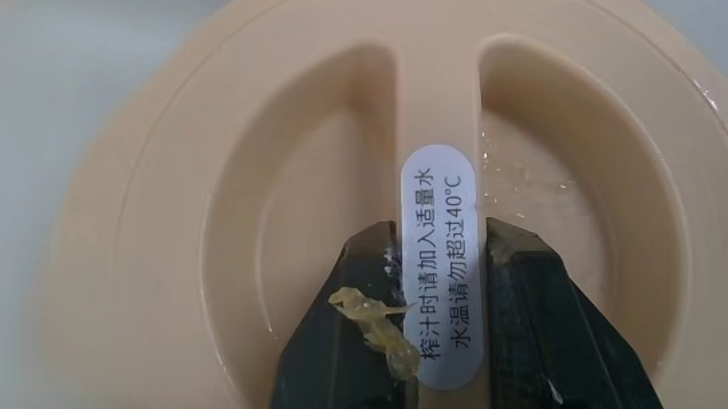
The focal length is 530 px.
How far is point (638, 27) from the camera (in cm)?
11.8
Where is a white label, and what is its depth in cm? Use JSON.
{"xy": [441, 280], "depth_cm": 8.6}
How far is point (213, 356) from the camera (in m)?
0.089
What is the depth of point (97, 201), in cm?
10.2
